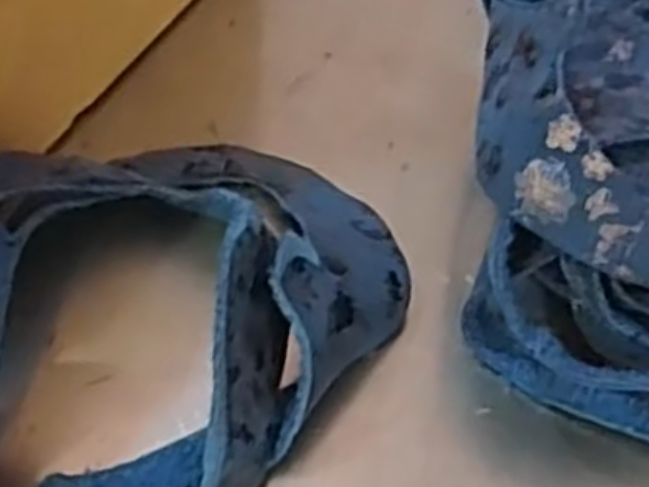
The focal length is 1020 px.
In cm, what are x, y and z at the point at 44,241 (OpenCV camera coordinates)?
(-13.6, -0.1, 49.4)

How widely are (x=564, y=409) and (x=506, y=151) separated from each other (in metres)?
0.113

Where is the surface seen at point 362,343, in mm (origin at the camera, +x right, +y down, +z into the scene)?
(16, 43, 434)

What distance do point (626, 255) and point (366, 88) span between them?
0.788 ft

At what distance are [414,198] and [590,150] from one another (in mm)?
143

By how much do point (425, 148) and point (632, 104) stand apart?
0.133 meters

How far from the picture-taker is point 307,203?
49.9 centimetres

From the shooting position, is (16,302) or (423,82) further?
(423,82)

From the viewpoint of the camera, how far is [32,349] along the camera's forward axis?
1.534ft

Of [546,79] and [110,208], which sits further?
[110,208]

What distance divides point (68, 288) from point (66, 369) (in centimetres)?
4.5

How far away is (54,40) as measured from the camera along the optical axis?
511 millimetres

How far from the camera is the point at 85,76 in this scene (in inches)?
21.76

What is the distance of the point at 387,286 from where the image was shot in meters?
0.458

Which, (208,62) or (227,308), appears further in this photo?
(208,62)

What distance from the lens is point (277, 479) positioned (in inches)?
16.19

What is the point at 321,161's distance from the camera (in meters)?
0.547

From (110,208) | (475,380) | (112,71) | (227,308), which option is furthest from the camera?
(112,71)

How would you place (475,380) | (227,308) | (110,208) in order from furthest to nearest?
(110,208) > (475,380) > (227,308)

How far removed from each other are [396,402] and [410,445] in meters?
0.023

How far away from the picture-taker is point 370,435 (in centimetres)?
42.9

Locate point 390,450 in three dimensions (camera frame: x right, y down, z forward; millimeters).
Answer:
(28, 87, 423)

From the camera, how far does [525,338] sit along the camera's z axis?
40.5 centimetres
